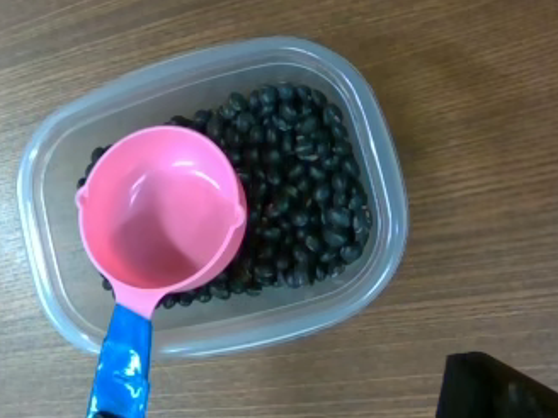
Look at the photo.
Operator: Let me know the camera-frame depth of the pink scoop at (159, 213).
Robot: 26.1 cm
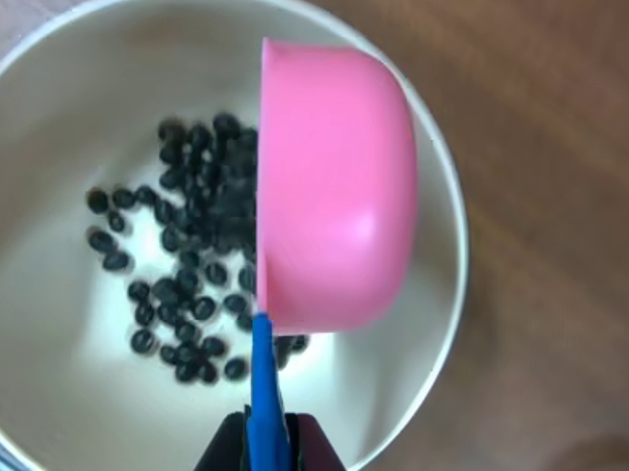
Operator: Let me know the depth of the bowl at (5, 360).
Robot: 17.0 cm
